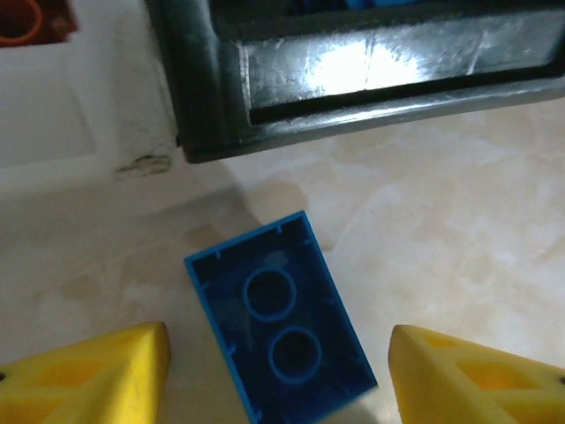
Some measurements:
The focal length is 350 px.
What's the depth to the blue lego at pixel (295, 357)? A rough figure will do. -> It's about 9 cm away.
